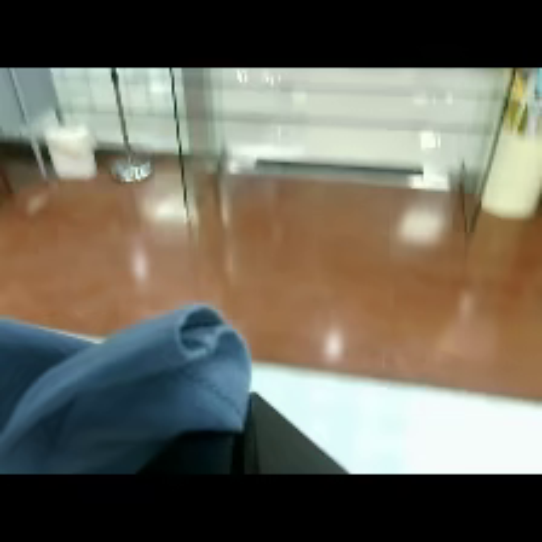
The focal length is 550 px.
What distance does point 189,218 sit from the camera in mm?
1362

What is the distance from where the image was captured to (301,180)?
1476 mm

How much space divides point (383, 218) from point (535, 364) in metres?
0.496

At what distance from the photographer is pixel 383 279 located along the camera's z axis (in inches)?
45.38

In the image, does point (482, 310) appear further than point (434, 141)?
No

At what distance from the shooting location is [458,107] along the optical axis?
1396mm

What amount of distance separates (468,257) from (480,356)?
290mm

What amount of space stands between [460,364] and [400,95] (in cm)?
76.8

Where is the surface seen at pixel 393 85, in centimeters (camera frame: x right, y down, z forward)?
(39.7, -54.2, 139.9)

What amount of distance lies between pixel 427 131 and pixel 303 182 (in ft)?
1.134

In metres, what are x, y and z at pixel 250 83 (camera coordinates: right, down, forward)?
(0.040, -0.581, 1.481)

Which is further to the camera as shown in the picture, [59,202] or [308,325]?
[59,202]

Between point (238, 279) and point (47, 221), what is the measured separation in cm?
53.7

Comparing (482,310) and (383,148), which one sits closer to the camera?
(482,310)

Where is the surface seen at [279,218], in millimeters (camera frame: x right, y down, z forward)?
(107, -199, 1340)

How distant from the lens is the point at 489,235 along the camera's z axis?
1.243 metres

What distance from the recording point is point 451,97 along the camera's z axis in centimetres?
138.5

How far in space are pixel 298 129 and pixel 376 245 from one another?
0.474 m

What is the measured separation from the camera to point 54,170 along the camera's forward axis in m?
1.581

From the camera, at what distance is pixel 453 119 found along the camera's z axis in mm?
1418

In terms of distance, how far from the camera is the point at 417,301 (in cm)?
109.9
